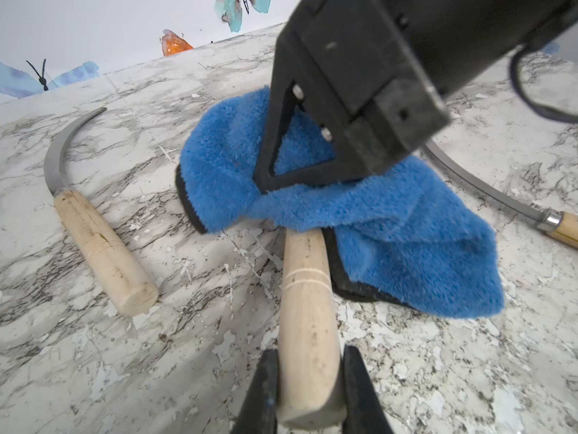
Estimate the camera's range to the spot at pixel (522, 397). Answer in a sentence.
In this image, the depth of the spot at pixel (522, 397) is roughly 5.1 in.
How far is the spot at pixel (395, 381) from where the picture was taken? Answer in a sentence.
The z-distance from the camera to the spot at pixel (395, 381) is 5.4 in.
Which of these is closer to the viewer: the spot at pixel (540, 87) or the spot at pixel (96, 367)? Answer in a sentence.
The spot at pixel (540, 87) and the spot at pixel (96, 367) differ in depth, and the closer of them is the spot at pixel (96, 367).
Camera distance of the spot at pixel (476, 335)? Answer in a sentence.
The spot at pixel (476, 335) sits 5.9 in from the camera.
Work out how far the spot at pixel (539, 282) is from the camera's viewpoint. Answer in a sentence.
The distance from the camera to the spot at pixel (539, 282) is 6.6 in.
